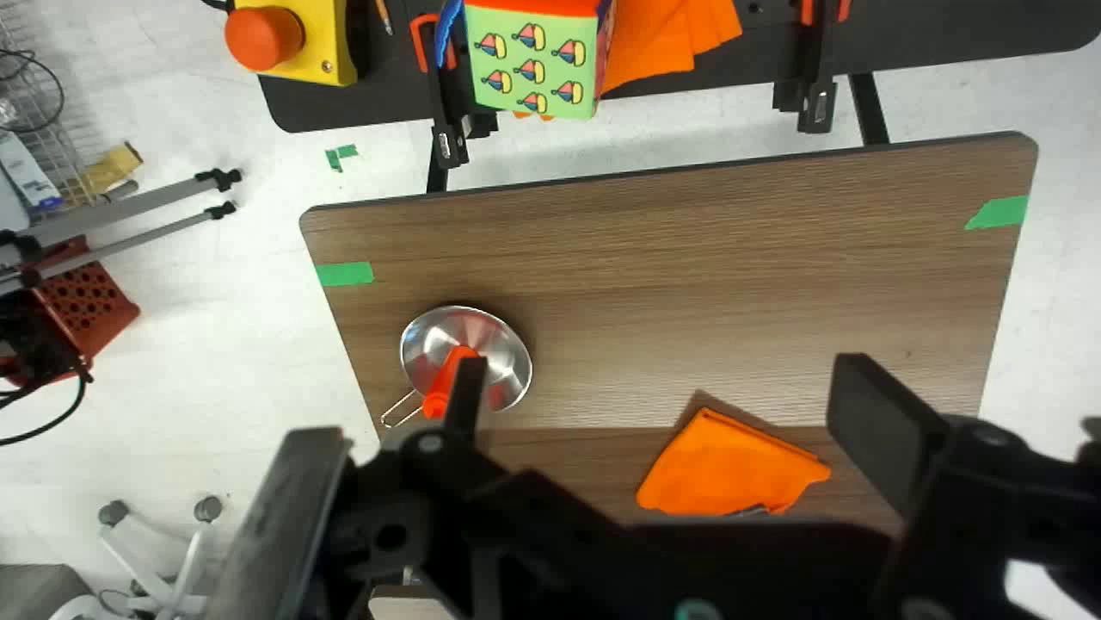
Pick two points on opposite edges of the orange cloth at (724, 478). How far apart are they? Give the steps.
Real size ≈ 15.1 cm
Endpoints: (662, 451), (788, 507)
Apparent size = √((788 − 662)² + (507 − 451)²) = 138 px
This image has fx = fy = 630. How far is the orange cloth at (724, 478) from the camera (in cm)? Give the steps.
Depth = focal length × real size ÷ apparent size = 630 × 15.1 ÷ 138 = 68.9 cm
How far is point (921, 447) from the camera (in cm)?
12.5
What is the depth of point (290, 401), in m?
1.731
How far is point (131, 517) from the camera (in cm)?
213.8
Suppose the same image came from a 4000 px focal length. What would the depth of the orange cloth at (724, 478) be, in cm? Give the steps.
Depth = focal length × real size ÷ apparent size = 4000 × 15.1 ÷ 138 = 437.7 cm
